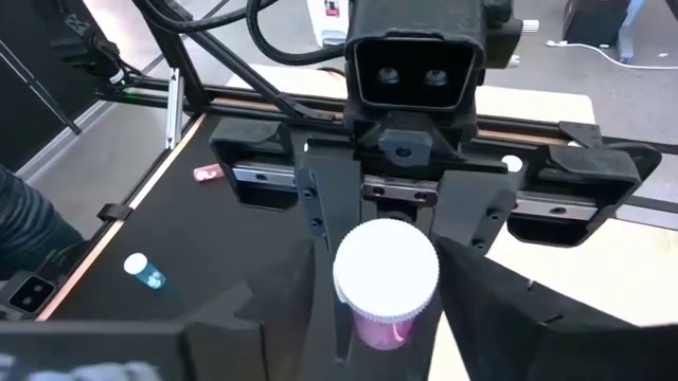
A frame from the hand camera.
Width-wise, the white cap located at (387,270) comes in at 1.0 in.
The camera sees the white cap located at (387,270) at a depth of 3.4 in.
